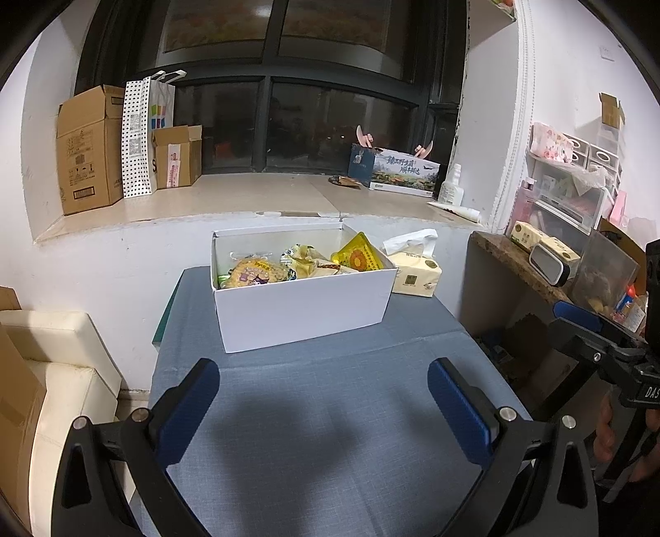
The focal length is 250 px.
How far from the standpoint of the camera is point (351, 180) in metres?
0.83

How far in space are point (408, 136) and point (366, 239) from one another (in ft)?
2.99

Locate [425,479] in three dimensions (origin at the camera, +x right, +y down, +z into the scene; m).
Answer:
(0.124, 0.239, 0.228)

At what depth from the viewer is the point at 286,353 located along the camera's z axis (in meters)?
0.38

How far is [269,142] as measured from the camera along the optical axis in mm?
923

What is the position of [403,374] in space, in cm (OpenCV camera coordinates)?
(12.4, 14.0, 37.4)

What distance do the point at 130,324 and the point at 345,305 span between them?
25.17 inches

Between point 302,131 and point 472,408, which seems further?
point 302,131

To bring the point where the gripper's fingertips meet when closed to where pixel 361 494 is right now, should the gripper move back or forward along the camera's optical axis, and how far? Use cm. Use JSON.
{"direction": "forward", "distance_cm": 8.3}

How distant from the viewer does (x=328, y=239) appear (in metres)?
0.56

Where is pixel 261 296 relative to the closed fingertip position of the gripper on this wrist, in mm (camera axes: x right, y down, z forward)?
(-85, -21, 199)

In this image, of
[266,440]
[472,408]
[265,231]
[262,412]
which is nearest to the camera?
[472,408]

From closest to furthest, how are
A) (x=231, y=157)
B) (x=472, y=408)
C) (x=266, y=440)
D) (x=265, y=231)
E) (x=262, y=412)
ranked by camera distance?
(x=472, y=408), (x=266, y=440), (x=262, y=412), (x=265, y=231), (x=231, y=157)

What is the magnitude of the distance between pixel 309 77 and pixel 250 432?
44.37 inches

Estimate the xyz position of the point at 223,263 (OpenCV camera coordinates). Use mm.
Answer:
(-209, -45, 490)

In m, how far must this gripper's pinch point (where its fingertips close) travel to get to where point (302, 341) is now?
0.29

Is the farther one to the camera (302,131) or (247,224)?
(302,131)

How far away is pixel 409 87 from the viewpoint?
85.2cm

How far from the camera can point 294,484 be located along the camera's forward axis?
0.22 metres

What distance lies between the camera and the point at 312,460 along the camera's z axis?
0.810 feet

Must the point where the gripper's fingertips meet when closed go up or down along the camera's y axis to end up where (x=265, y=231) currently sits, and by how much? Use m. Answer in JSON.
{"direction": "up", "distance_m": 0.143}

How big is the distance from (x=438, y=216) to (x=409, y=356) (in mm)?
509

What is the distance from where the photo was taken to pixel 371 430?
0.29 meters

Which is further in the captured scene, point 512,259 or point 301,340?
point 512,259

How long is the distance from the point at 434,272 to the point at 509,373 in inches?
36.62

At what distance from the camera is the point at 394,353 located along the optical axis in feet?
1.34

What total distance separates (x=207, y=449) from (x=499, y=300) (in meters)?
1.25
